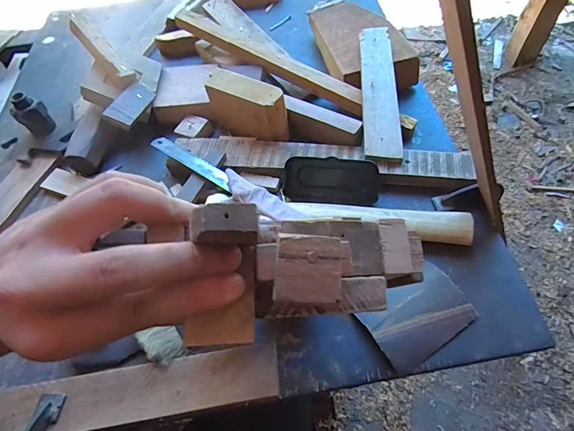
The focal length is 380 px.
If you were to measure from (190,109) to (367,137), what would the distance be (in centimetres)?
25.3

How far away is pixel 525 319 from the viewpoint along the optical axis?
343 mm

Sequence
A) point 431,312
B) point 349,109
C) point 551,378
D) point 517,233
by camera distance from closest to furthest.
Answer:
point 431,312 → point 349,109 → point 551,378 → point 517,233

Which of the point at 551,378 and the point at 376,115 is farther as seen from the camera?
the point at 551,378

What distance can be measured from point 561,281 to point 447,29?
134.0 centimetres

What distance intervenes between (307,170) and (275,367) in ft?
0.710

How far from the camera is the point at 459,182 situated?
42.2 cm

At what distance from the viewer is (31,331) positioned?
16.3 cm

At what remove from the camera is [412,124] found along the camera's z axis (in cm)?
48.5

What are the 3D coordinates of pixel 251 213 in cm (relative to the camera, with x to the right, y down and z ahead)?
(-1.5, -0.1, 16.8)

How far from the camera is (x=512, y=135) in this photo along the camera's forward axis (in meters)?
1.463

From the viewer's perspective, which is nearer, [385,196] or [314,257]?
[314,257]

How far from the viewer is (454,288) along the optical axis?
361 millimetres

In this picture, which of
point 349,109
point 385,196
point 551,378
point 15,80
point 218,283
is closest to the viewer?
point 218,283

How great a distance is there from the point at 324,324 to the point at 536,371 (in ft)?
3.138

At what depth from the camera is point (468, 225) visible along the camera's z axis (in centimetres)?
37.9

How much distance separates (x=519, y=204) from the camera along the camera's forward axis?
1286 mm

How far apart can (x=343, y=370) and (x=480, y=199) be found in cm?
23.7

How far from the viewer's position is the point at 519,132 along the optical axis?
146.6 cm

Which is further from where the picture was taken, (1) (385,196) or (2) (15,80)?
(2) (15,80)

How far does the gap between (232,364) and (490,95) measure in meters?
1.691

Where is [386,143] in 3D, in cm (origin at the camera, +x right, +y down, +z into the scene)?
(12.0, -8.6, 44.5)

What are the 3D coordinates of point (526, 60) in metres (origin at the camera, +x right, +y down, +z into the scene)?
(1.075, -0.692, 1.616)
